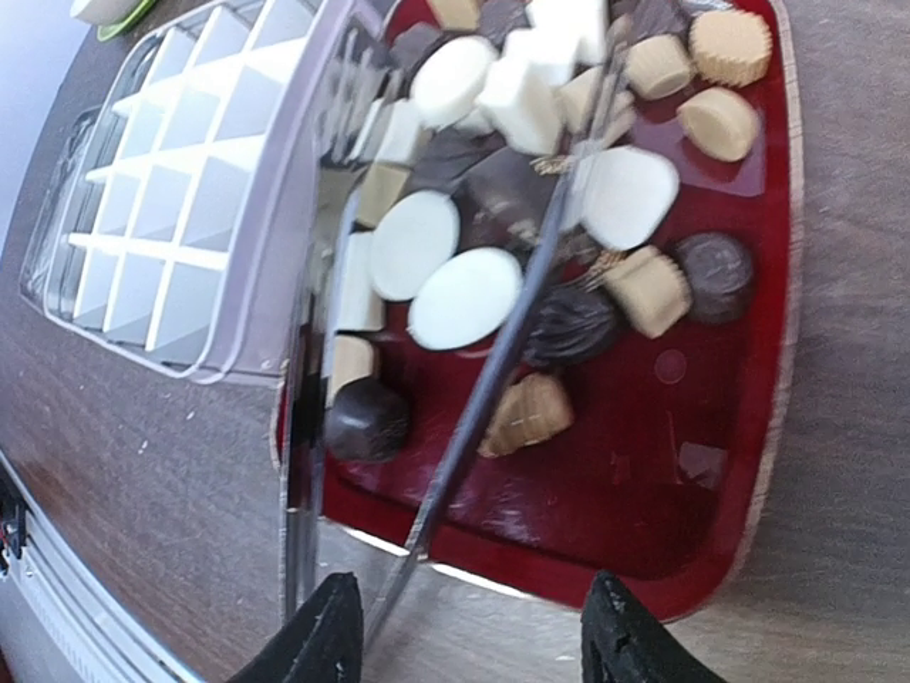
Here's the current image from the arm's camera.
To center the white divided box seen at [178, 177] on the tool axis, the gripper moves 14 cm to the left and 8 cm up.
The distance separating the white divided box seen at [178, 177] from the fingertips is 22 cm.
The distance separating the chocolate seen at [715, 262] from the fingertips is 11 cm.
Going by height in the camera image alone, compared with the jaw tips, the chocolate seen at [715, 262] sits higher.
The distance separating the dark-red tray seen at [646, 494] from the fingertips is 8 cm.
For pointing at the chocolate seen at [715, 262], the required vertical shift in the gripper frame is up.
